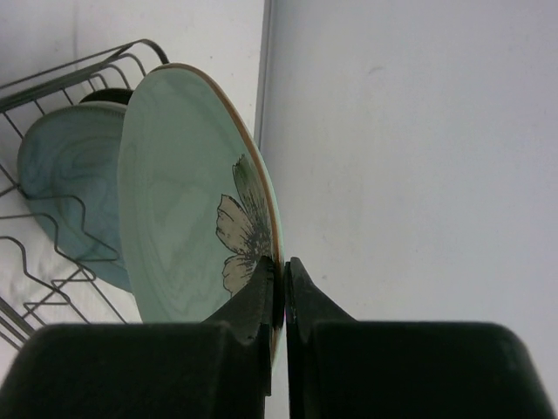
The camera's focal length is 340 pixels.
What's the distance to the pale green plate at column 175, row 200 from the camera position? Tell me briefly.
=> Approximately 7.7 in.
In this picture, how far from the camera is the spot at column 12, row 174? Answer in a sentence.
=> The spot at column 12, row 174 sits about 13.0 in away.
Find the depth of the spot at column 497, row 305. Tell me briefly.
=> 20.7 in, roughly.
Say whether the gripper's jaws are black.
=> Yes, the gripper's jaws are black.
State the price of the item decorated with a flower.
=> Can't tell from the photo
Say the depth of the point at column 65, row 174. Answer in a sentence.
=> I'd say 11.7 in.
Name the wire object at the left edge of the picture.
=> A dish rack
